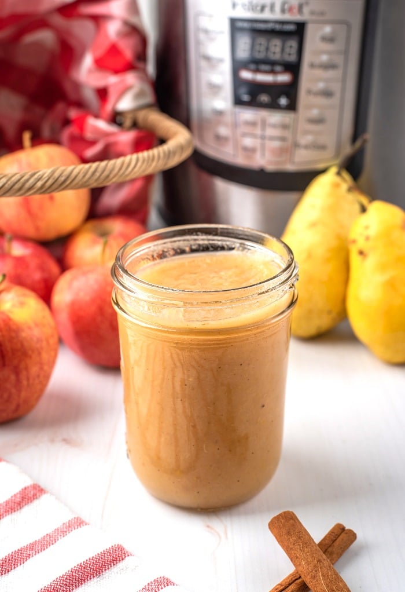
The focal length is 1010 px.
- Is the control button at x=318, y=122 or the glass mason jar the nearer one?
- The glass mason jar
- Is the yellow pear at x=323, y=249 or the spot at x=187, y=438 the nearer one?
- The spot at x=187, y=438
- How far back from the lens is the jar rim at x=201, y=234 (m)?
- 0.528 metres
